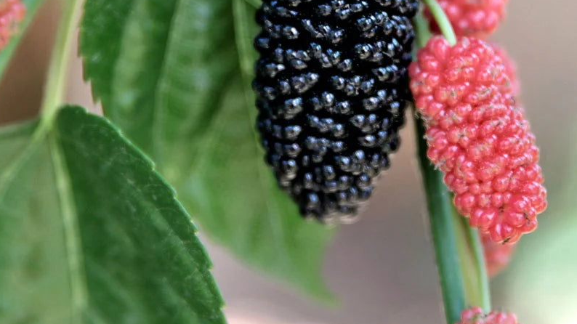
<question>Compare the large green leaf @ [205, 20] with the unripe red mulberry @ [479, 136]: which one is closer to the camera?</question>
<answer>The unripe red mulberry is the nearer one.</answer>
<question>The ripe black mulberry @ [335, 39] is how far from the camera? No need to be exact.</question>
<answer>About 10 cm from the camera.</answer>
